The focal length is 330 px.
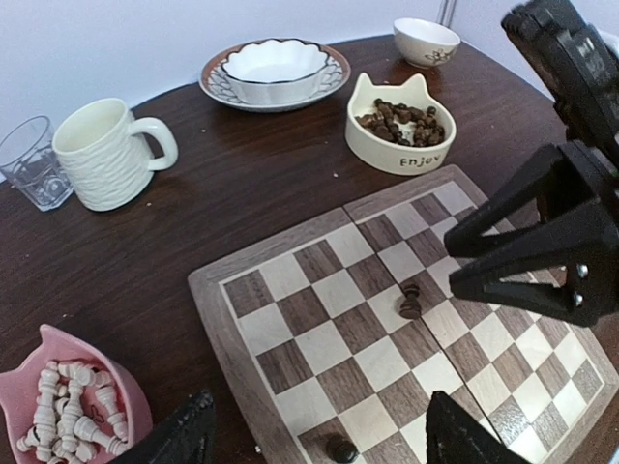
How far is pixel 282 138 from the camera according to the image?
370 millimetres

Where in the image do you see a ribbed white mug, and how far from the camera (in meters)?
(102,159), 0.255 meters

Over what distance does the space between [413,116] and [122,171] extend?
338 millimetres

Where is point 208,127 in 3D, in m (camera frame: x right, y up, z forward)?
(-0.140, 0.145, 0.381)

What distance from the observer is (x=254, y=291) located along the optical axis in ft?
0.781

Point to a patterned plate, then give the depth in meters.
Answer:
(218, 87), 0.374 meters

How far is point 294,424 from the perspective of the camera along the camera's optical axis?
0.188m

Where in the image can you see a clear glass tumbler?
[29, 169]

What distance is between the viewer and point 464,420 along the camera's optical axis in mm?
71

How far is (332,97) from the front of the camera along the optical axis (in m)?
0.422

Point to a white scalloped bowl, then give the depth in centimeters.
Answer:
(276,63), 43.1 centimeters

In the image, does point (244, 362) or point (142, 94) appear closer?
point (244, 362)

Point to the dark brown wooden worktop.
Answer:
(242, 174)

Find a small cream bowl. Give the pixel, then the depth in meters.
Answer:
(426,43), 0.426 meters

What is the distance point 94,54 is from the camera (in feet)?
1.096

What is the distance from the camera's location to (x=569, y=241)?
101 millimetres

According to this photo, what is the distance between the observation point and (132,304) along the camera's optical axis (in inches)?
9.87

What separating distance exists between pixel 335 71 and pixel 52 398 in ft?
1.624

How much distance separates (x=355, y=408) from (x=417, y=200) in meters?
0.189

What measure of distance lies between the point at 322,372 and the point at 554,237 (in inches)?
6.42

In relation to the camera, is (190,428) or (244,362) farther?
(244,362)

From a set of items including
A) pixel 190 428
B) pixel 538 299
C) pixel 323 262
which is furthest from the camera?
pixel 323 262

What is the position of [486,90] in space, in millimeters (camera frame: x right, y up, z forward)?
(293, 263, 473)
